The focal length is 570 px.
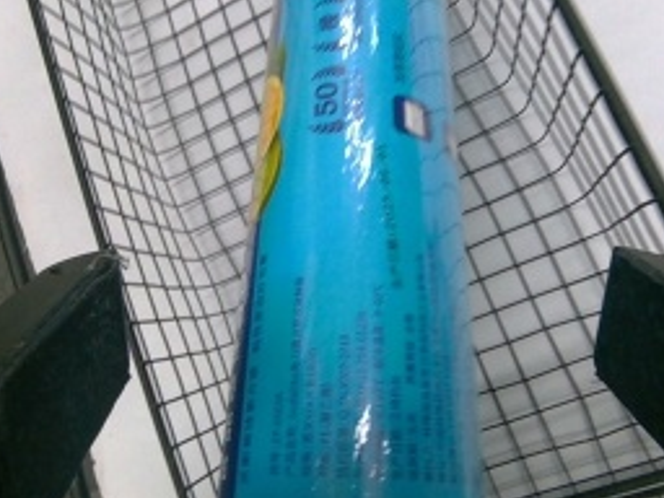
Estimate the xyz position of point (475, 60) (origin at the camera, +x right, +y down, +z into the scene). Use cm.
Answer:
(5.6, -7.3, 22.2)

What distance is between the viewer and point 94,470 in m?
0.243

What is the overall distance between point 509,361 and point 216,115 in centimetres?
15.9

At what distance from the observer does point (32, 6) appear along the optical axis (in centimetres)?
18.8

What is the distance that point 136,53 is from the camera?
26.1 cm

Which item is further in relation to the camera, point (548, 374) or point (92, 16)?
point (92, 16)

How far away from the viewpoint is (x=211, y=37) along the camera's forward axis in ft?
0.827

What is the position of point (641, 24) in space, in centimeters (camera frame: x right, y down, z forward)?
(11.2, -8.1, 20.8)

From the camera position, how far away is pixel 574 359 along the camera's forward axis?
205mm

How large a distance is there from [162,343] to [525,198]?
160 mm

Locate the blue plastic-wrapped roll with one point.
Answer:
(361, 255)

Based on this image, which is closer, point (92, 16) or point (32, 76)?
point (92, 16)

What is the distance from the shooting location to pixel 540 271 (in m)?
0.210

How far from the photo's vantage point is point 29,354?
0.213 ft

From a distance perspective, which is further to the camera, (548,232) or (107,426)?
(107,426)

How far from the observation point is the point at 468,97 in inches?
8.71

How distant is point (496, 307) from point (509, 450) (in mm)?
51

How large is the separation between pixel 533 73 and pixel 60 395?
0.200 meters
